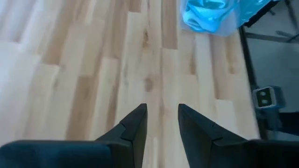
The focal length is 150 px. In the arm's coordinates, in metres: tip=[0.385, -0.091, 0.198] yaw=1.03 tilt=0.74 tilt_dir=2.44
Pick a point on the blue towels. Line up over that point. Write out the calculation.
Blue towels: at (205, 11)
Spot straight below the gripper: (141, 133)
Offset right in the picture ≈ 0.136 m
Offset up in the picture ≈ 0.263 m
Picture right, in the arm's axes = (cos(yaw), sin(yaw)) = (cos(1.03), sin(1.03)) = (0.515, 0.857)
Picture up, in the arm's axes = (-sin(yaw), cos(yaw)) = (-0.857, 0.515)
Move = offset right · picture right + offset up · picture up = 0.136 · (0.515, 0.857) + 0.263 · (-0.857, 0.515) = (-0.155, 0.252) m
Goal = tip + move = (0.385, -0.091) + (-0.155, 0.252) = (0.230, 0.161) m
Length of the move = √((-0.155)² + 0.252²) = 0.296 m
Lined up already (within 0.02 m)? 0.296 ≥ 0.02, so no
